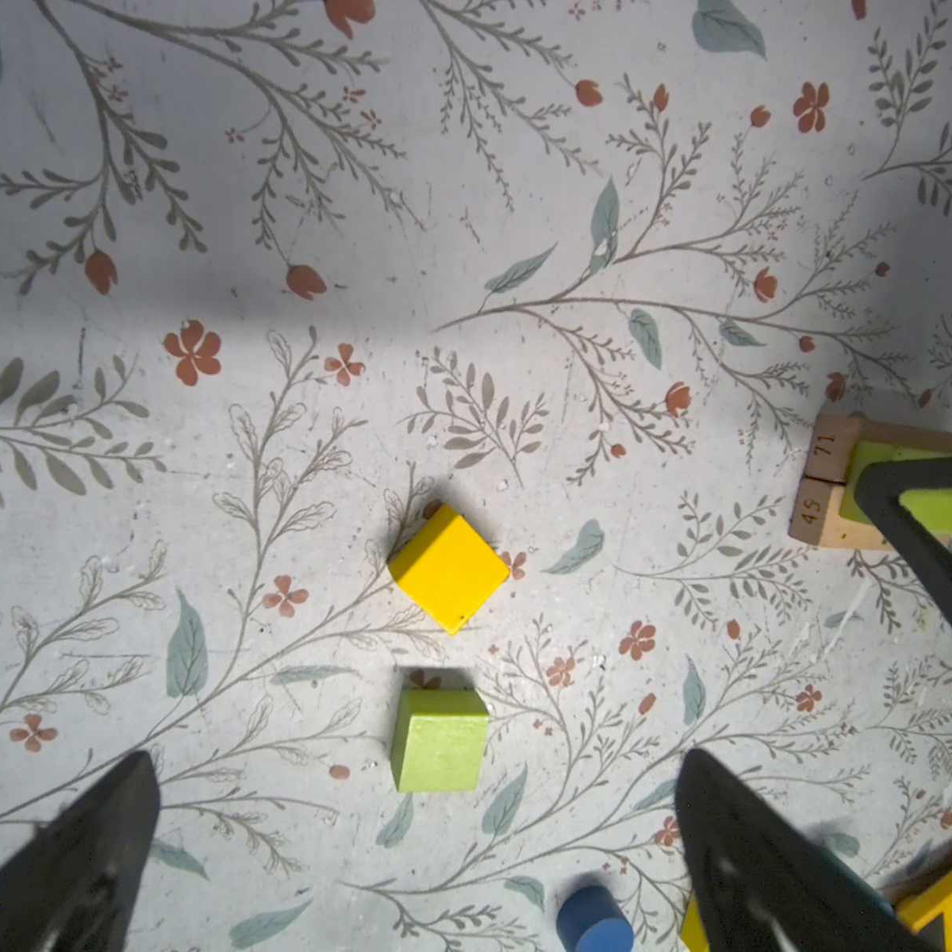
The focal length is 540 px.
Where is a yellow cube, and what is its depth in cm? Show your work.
Position in the image: (449, 568)
Opposite edges: (414, 537), (485, 602)
Apparent size = √((485 − 414)² + (602 − 537)²) = 96 px
Actual size ≈ 3.3 cm
Depth = focal length × actual size / apparent size = 540 × 3.3 / 96 = 18.6 cm
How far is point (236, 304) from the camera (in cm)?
16.3
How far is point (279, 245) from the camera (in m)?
0.163
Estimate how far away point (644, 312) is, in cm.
19.8
